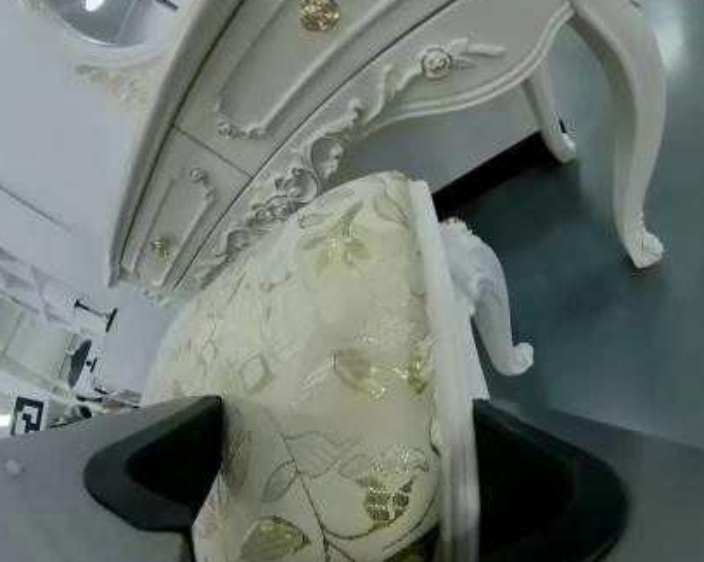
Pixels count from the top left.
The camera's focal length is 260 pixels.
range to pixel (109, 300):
962 millimeters.
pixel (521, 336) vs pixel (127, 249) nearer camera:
Pixel (127, 249).
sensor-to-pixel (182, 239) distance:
380 millimeters.
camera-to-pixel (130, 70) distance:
412 millimeters.
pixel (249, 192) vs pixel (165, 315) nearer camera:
Pixel (249, 192).
